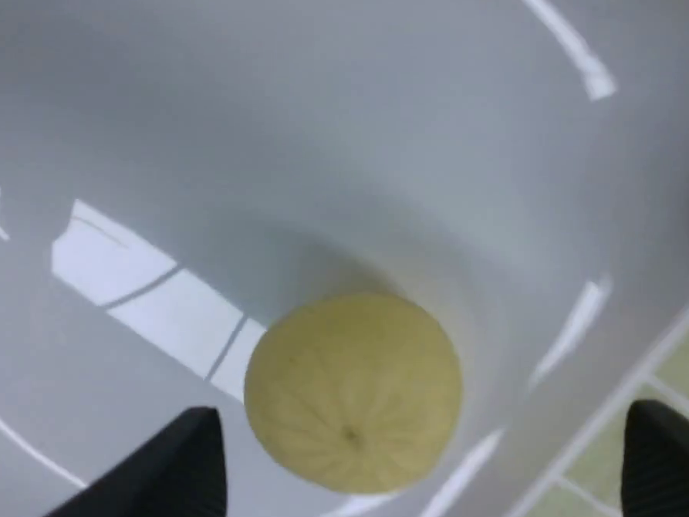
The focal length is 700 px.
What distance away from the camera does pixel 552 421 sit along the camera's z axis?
22.3 cm

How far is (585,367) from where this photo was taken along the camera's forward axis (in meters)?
0.215

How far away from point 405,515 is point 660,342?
105 mm

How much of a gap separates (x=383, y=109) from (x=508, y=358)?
0.084 metres

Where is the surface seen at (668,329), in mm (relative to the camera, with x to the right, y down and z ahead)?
(97, 21, 205)

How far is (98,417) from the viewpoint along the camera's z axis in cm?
26.9

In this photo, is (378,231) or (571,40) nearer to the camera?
(571,40)

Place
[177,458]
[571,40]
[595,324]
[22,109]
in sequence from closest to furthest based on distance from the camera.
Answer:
[177,458] → [571,40] → [595,324] → [22,109]

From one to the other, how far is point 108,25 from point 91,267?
0.081m

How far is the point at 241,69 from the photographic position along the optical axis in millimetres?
211

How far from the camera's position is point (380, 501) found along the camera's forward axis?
0.248 meters

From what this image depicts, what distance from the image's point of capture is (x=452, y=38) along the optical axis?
18.7 centimetres

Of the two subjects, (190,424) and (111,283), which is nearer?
(190,424)

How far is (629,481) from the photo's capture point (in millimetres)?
110

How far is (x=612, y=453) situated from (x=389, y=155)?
0.120 metres

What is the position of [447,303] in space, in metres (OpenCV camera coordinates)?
(0.032, 0.014, 0.215)

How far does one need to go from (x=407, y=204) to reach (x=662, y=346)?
0.290 ft

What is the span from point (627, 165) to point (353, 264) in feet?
0.283

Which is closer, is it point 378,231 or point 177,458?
point 177,458

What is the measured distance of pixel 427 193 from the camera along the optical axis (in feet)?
0.677

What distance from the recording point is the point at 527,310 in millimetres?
204

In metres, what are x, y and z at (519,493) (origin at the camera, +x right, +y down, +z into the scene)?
(0.060, 0.080, 0.234)

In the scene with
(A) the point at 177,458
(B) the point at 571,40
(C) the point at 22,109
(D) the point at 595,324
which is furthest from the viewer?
(C) the point at 22,109
